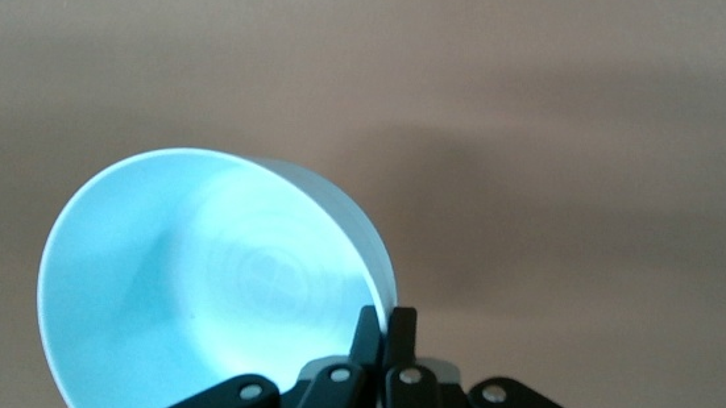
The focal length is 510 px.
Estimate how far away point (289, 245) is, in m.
0.195
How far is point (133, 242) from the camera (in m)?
0.182
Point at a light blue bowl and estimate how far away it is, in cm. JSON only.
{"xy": [200, 267], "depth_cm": 19.7}
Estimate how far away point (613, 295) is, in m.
0.327
